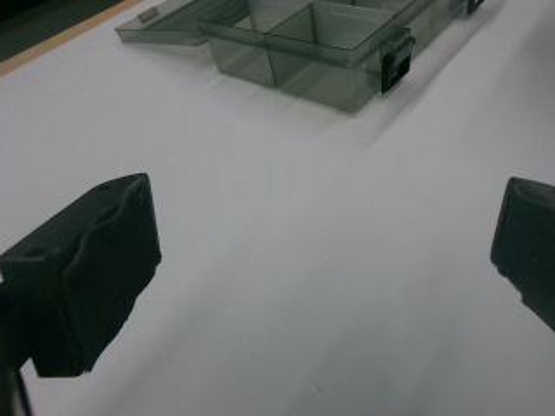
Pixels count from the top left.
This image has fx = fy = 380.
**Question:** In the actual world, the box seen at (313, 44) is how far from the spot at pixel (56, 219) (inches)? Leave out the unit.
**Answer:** 6.9

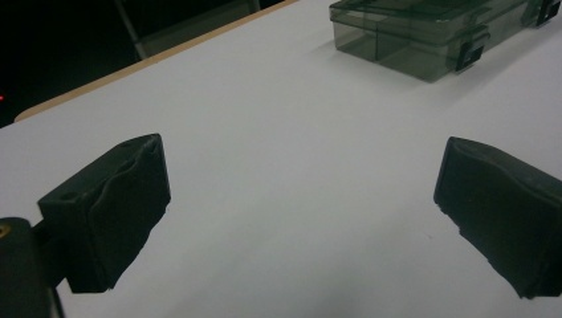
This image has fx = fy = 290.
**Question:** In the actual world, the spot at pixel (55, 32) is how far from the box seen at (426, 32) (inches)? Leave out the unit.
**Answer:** 65.1

